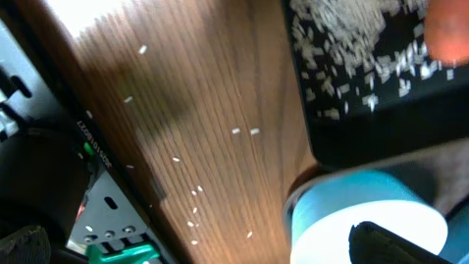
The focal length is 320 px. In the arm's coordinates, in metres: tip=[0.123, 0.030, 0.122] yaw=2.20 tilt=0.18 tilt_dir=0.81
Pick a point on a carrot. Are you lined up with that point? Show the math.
Carrot: pixel (462, 2)
Going straight down, the gripper lands at: (192, 53)
Gap right in the picture ≈ 0.134 m
Gap up in the picture ≈ 0.042 m
Picture right, in the arm's axes = (cos(yaw), sin(yaw)) = (cos(2.20), sin(2.20)) = (-0.589, 0.808)
Picture up, in the arm's axes = (-sin(yaw), cos(yaw)) = (-0.808, -0.589)
Move = gap right × picture right + gap up × picture up = 0.134 × (-0.589, 0.808) + 0.042 × (-0.808, -0.589) = (-0.113, 0.084) m
New position = tip + move = (0.123, 0.030) + (-0.113, 0.084) = (0.010, 0.114) m
Distance to move = √((-0.113)² + 0.084²) = 0.141 m
Lined up (within 0.02 m)? 0.141 ≥ 0.02, so no
